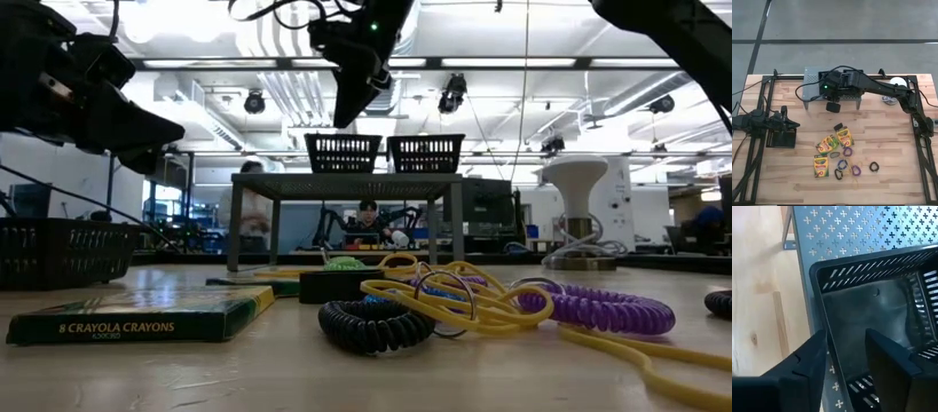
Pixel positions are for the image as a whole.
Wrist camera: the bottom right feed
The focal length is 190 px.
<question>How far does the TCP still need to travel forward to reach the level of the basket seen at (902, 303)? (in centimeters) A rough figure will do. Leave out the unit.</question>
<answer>10</answer>
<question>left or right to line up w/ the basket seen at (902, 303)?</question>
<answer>right</answer>
